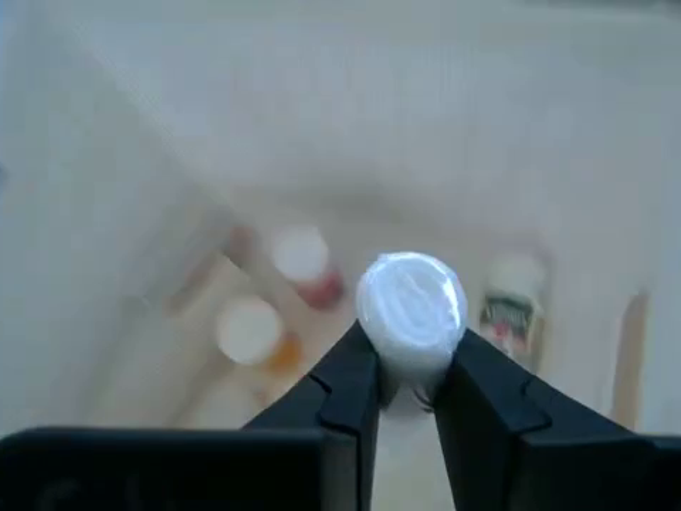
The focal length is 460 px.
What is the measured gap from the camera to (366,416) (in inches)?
2.66

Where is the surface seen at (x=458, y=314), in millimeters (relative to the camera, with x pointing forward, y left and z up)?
(88, -23, -11)

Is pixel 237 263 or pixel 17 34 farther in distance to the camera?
pixel 237 263

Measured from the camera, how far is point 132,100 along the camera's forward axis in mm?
339

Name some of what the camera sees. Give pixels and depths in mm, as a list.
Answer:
- small white-capped bottle (410, 304): 89 mm

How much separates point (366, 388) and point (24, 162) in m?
0.33

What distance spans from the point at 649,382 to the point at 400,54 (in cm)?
28.9

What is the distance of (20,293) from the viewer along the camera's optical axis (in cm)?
32.3

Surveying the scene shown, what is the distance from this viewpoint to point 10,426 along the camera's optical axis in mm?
329

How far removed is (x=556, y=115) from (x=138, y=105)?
0.942 feet

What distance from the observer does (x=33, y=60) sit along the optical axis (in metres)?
0.29

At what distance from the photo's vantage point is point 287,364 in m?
0.37

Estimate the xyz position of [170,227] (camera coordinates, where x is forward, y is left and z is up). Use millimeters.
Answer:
(392, 144, 24)

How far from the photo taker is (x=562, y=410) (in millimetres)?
61

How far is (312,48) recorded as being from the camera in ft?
0.86

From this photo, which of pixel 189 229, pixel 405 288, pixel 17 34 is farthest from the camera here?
pixel 189 229

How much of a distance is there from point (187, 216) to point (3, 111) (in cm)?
14.8

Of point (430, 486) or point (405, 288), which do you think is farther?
point (430, 486)
